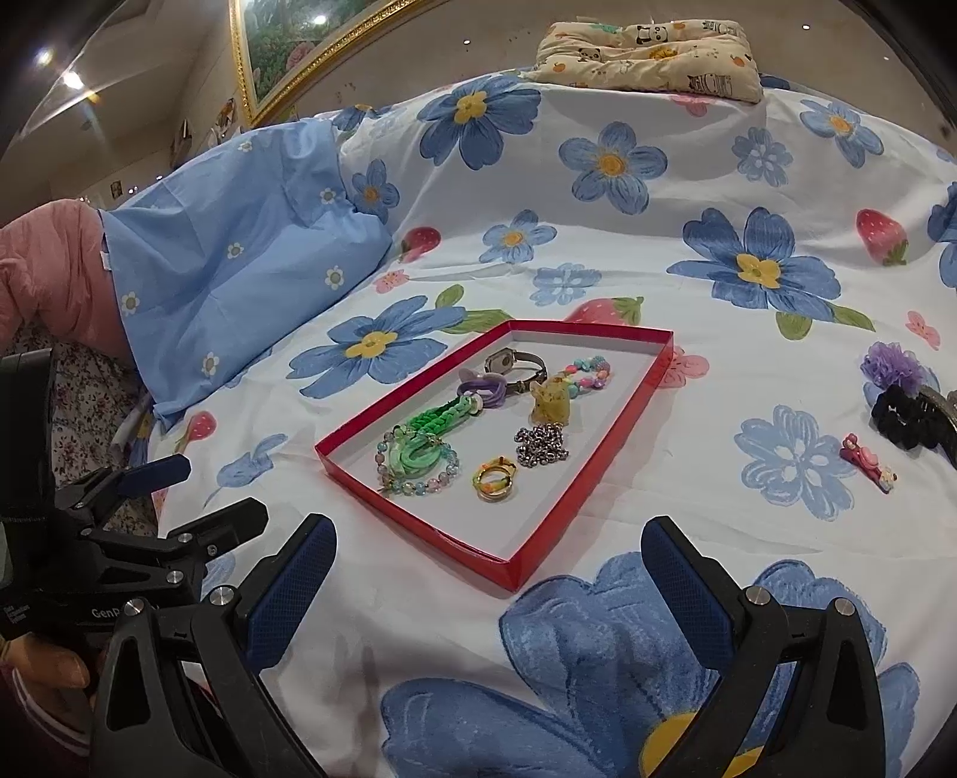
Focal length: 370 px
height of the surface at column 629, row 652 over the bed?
0.022m
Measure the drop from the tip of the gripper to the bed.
0.073m
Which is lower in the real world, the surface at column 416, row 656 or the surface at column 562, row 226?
the surface at column 416, row 656
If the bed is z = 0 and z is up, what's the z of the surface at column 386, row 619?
0.021m
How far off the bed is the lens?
0.174m
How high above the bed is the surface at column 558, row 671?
0.019m
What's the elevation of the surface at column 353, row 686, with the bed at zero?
0.000m
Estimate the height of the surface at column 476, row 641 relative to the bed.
0.024m
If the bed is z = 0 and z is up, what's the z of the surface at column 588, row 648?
0.023m
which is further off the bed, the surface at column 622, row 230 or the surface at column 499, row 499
the surface at column 622, row 230
